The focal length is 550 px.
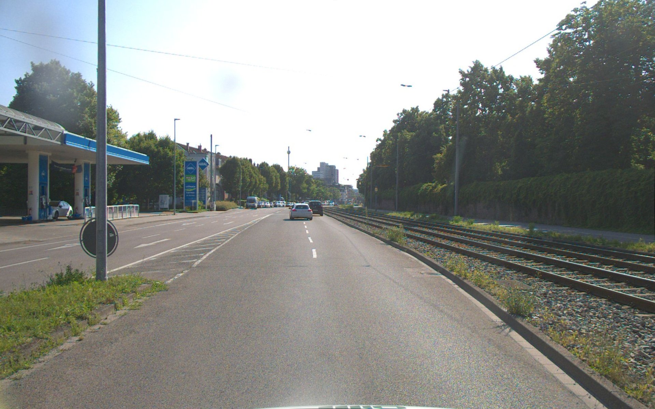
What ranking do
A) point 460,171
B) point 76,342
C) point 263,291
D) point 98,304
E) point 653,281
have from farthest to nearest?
point 460,171 → point 653,281 → point 263,291 → point 98,304 → point 76,342

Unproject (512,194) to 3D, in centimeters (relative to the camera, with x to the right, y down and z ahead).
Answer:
(1312, -44, 4017)

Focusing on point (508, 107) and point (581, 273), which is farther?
point (508, 107)

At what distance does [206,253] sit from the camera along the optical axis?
16318 mm

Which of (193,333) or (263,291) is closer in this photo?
(193,333)

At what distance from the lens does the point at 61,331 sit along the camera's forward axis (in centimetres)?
592

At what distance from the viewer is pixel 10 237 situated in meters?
25.7

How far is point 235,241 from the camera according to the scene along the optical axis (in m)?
20.9

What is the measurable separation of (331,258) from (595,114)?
26.2 m

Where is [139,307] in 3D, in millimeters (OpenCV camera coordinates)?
(-2752, 1445, 7852)

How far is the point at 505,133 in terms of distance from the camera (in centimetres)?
5119

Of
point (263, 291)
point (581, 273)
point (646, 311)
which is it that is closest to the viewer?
point (646, 311)

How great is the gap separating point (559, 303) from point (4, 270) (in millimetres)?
11851

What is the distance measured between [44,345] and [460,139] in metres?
52.9

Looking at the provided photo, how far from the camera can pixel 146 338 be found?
6.14 meters

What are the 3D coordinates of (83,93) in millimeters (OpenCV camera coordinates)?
(-28886, -11941, 63893)

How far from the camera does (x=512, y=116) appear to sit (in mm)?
54387

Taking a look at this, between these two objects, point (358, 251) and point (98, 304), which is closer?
point (98, 304)

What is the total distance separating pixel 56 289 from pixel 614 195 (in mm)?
26548

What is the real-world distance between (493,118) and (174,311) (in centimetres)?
5193

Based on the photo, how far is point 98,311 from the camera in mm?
7032

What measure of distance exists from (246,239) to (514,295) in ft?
51.8

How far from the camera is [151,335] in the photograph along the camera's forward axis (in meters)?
6.25
